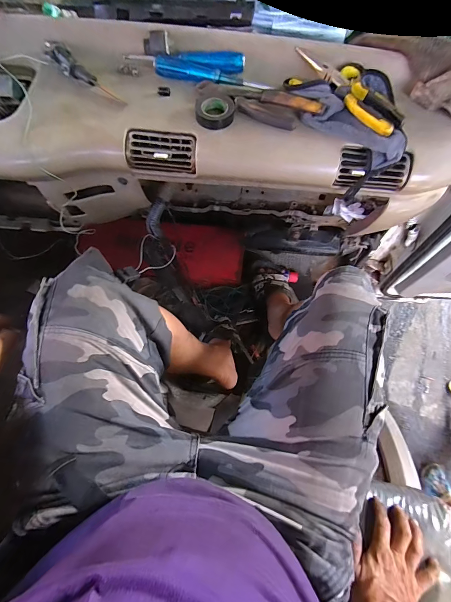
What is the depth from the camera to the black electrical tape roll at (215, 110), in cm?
46.4
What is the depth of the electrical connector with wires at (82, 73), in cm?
48.4
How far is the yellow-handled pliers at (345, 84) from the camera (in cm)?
45.4
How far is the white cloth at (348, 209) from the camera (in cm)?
61.8
